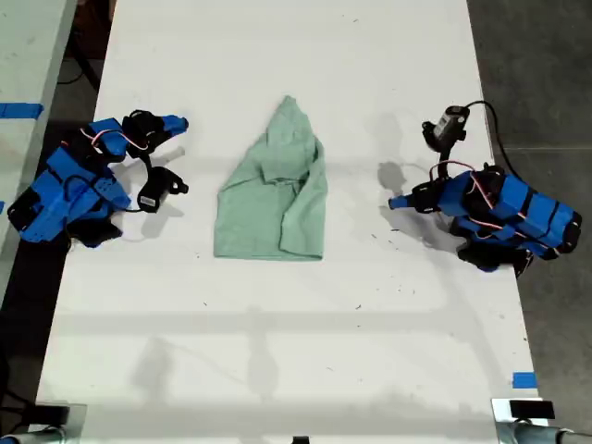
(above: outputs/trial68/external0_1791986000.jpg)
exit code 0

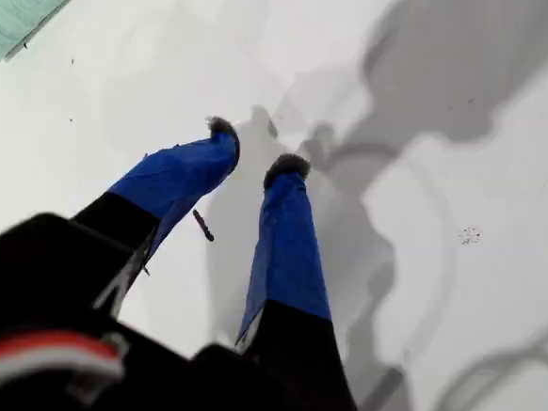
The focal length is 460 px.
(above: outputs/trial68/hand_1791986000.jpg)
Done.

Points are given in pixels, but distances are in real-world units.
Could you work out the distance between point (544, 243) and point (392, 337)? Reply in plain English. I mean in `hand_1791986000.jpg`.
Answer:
approx 67 mm
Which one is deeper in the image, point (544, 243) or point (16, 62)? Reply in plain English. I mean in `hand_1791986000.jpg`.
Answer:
Farther: point (16, 62)
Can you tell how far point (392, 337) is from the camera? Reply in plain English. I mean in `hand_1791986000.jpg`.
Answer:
It's 191 mm away.
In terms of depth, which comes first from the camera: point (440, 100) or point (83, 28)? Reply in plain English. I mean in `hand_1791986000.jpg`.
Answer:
Point (440, 100), by the look of it.
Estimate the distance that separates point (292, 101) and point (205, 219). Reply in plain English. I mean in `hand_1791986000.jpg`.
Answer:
Roughly 71 mm in a straight line.
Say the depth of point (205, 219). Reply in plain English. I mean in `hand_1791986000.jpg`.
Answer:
Estimated at 223 mm.
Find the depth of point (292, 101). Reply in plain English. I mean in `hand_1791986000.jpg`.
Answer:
194 mm.
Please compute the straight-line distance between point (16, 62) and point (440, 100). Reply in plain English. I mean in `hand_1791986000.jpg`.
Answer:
It comes to 224 mm.
